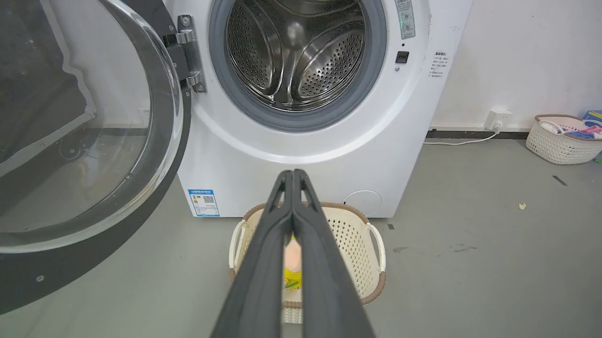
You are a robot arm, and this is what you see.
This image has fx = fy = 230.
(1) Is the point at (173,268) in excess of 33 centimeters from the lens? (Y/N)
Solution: Y
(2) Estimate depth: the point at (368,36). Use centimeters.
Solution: 43.5 centimeters
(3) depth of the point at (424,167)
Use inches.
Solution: 37.9 inches
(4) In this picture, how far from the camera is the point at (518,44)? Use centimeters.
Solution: 88.9 centimeters
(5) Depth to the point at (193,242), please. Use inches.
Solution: 26.0 inches
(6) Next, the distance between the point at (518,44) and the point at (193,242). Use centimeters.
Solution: 144.0 centimeters
